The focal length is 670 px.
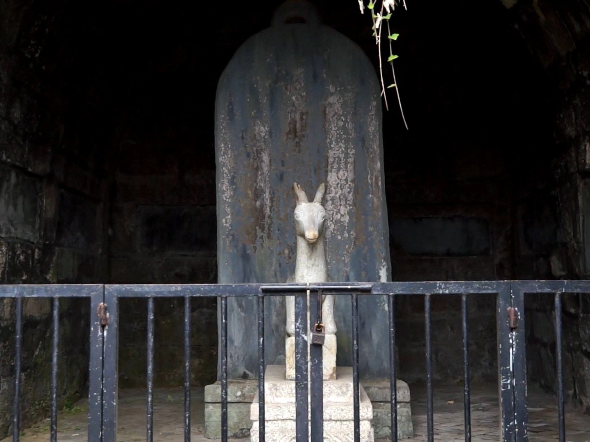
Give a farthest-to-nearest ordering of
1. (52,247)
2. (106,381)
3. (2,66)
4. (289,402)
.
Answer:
(52,247) > (2,66) > (289,402) > (106,381)

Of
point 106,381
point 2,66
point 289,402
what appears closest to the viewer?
point 106,381

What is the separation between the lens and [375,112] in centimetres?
461

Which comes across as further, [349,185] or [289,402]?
[349,185]

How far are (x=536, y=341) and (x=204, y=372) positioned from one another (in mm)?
3085

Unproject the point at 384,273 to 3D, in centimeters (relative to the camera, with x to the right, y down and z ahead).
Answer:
(59, 35, 444)

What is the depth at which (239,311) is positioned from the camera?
14.7 feet

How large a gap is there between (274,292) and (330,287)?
0.73 ft

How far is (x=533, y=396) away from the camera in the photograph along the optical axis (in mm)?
5557

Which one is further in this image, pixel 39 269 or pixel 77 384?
pixel 77 384

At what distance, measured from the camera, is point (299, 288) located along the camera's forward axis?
2.66 m

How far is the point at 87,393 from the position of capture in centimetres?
601

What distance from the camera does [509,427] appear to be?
2.67 metres

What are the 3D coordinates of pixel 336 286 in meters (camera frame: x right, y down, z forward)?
(0.17, 0.26, 2.67)

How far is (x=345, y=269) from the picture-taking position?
4.50m

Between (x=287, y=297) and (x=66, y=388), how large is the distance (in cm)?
247

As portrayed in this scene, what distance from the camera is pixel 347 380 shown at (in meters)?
3.60

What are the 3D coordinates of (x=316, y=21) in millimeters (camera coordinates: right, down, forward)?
(155, -1434, 4823)

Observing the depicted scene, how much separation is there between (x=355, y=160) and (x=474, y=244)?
99.6 inches

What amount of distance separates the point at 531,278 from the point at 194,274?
3189 millimetres

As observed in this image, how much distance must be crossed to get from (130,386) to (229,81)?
3.20 metres

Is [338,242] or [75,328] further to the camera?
[75,328]

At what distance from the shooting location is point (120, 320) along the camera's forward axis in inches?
254
